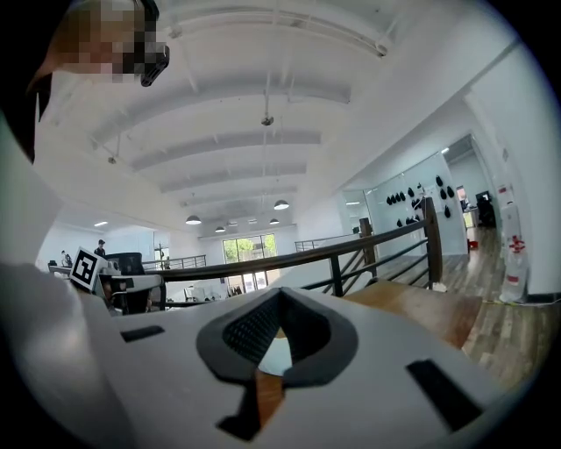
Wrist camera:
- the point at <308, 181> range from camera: 4.9 m
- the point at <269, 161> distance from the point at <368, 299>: 4.4 m
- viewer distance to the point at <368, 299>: 0.5 m
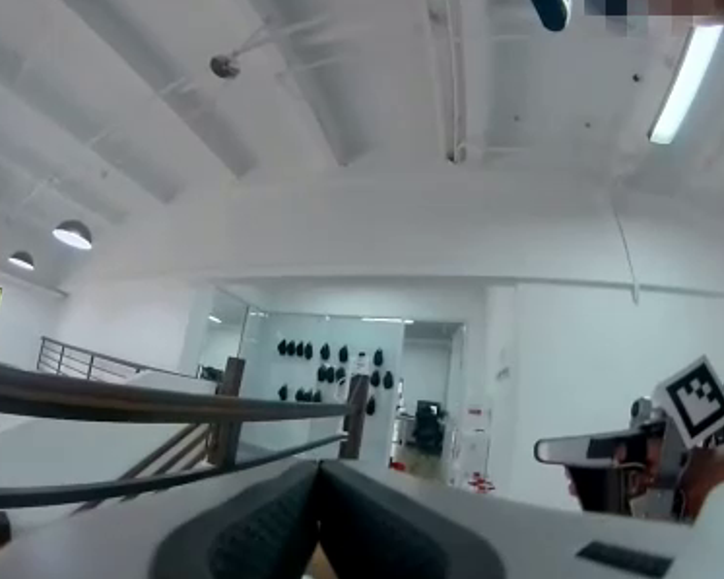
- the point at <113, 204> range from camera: 4.0 m
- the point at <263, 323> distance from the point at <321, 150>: 3.3 m
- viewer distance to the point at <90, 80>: 2.0 m
